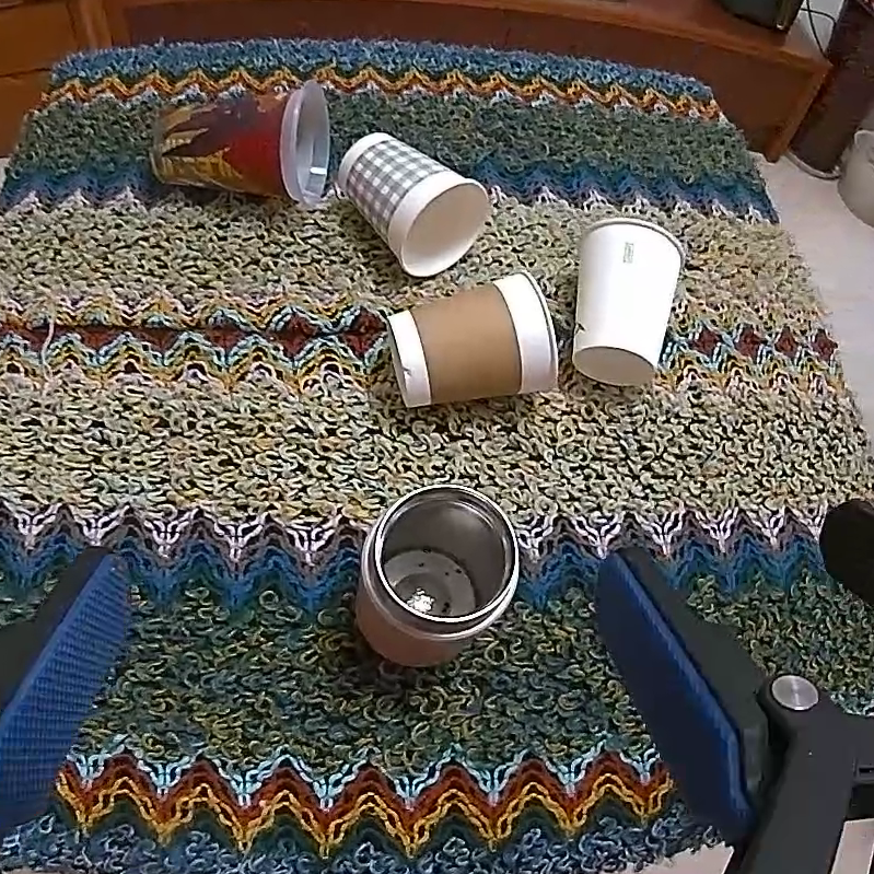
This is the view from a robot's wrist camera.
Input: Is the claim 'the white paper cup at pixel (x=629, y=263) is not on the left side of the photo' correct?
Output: Yes
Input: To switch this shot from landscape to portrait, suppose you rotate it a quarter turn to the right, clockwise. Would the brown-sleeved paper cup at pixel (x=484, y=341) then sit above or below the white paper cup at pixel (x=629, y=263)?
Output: Above
